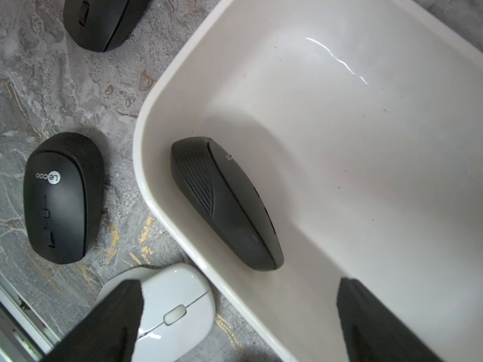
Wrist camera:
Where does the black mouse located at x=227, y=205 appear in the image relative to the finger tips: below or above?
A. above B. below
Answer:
A
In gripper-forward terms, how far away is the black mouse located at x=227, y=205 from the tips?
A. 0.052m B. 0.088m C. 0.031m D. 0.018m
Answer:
A
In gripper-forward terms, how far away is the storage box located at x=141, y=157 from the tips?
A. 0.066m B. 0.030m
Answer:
A
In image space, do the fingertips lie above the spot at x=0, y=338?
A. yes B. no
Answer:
A
